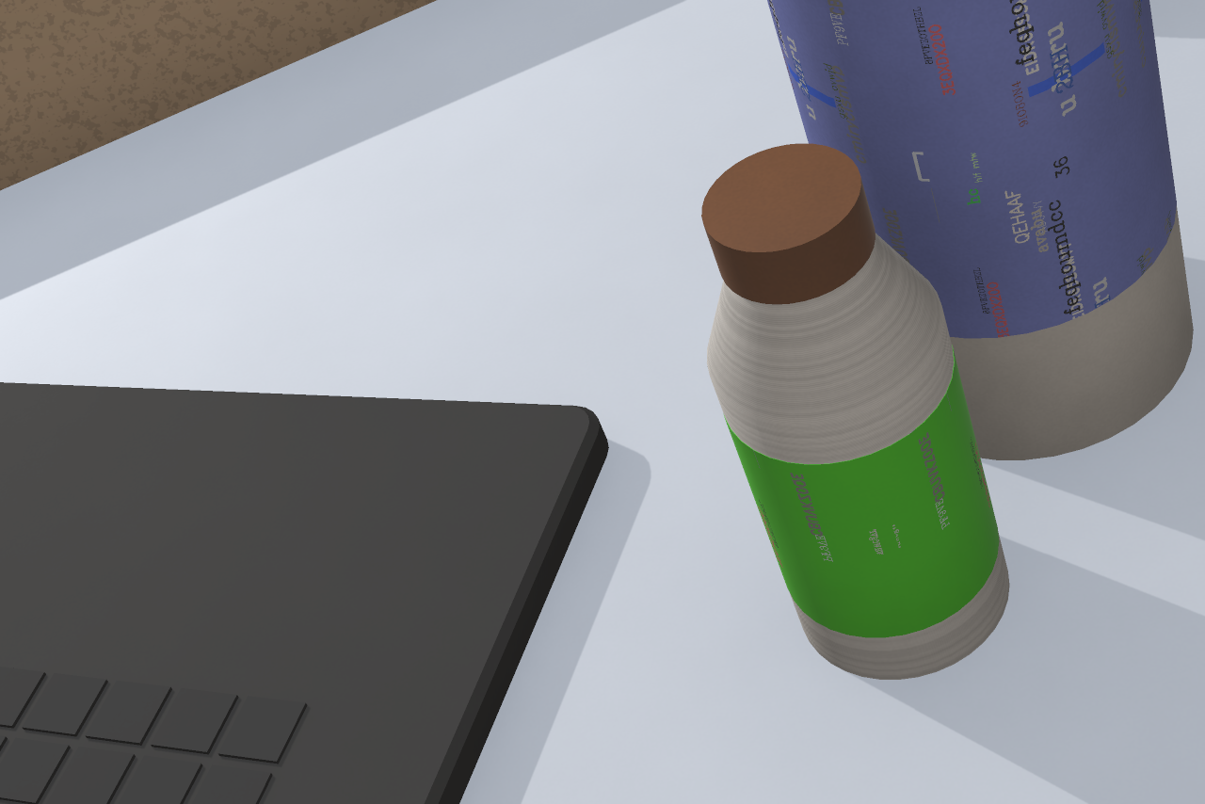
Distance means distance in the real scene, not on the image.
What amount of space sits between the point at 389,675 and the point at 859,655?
10.8cm

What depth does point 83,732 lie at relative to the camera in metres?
0.477

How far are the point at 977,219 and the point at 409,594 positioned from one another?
0.160m

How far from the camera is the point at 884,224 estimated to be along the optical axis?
42.8cm

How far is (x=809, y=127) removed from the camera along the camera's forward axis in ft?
1.411

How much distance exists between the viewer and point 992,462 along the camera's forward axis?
0.468 m

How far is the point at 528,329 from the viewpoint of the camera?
1.806ft

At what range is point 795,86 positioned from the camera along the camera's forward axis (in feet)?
1.392

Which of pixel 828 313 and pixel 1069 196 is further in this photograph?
pixel 1069 196

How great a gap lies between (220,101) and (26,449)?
17.0 centimetres

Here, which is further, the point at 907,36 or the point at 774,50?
the point at 774,50

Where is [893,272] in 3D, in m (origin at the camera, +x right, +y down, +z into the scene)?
(0.055, -0.024, 0.379)

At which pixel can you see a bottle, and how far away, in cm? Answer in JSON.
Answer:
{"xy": [850, 419], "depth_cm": 37.8}

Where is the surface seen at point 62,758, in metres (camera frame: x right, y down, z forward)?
(-0.126, 0.083, 0.473)

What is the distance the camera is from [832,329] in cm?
37.2

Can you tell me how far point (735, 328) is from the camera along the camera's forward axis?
38.1 centimetres

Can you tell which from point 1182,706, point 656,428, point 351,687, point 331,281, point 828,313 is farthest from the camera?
point 331,281

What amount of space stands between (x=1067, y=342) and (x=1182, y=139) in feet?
0.372
